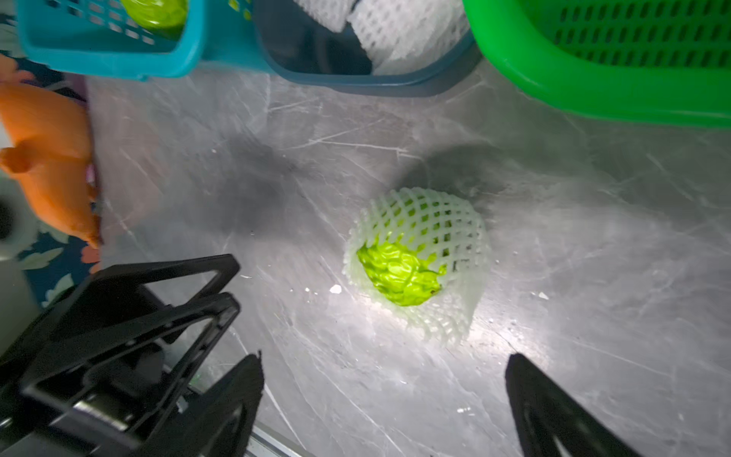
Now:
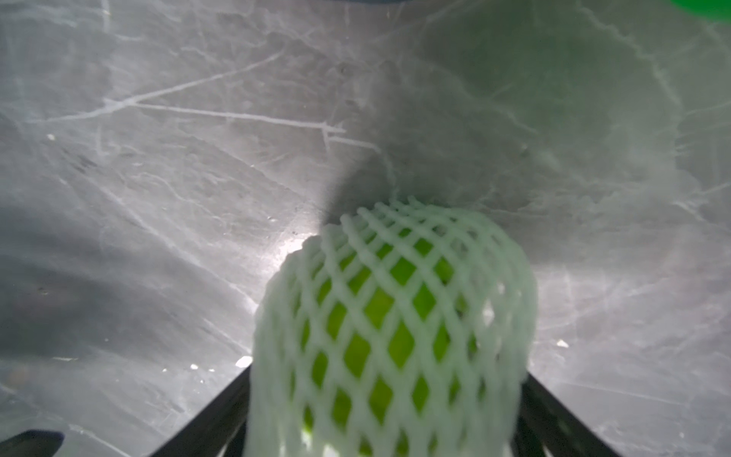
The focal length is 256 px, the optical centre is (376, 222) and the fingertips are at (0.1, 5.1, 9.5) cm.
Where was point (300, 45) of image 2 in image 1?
[391, 115]
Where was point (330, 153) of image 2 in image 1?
[399, 161]
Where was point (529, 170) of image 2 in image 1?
[503, 169]
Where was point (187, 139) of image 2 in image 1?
[337, 156]
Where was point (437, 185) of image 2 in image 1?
[451, 178]
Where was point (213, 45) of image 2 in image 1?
[356, 117]
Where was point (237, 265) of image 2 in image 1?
[344, 221]
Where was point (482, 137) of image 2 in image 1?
[475, 152]
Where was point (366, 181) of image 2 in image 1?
[415, 175]
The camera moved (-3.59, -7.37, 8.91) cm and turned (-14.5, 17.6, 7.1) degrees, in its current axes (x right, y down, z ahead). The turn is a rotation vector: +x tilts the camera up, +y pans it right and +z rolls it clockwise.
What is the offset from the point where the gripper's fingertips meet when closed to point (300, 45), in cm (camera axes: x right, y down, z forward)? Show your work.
Same point in image 1: (391, 115)
Lens distortion: small, but non-square pixels can throw off triangulation
Depth by eye ~ 9.4 cm
Right of the camera ~ -2.8 cm
Down from the camera ~ -6.1 cm
From the fingertips = (right, down, depth) - fingertips = (-2.8, -6.1, 9.4) - (0.1, 5.1, 9.5) = (-2.9, -11.2, -0.1) cm
Would the fingertips close on that exact spot? no
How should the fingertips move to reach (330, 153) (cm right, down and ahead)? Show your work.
Same point in image 1: (399, 161)
Lens distortion: small
Corrected for the turn = (399, 161) rotated by (14.5, -17.6, -7.1) degrees = (304, 86)
Disparity in y = 86 - 153 = -67 px
Pixels from centre = 86 - 222 = -136 px
Depth = (focal length * move down - pixels from centre * move ahead) / disparity = (256 * (-7.37) - (-136) * 8.91) / (-67) = (-1886.72 - (-1211.76)) / (-67) = -674.96 / (-67) = 10.1 cm
Right of the camera = (x - centre x) * depth / focal length = (330 - 376) * 10.1 / 256 = -1.8 cm
Down from the camera = (y - centre y) * depth / focal length = (153 - 222) * 10.1 / 256 = -2.7 cm
From the fingertips = (right, down, depth) - fingertips = (-1.8, -2.7, 10.1) - (0.1, 5.1, 9.5) = (-1.9, -7.8, 0.6) cm
Would the fingertips close on that exact spot? no
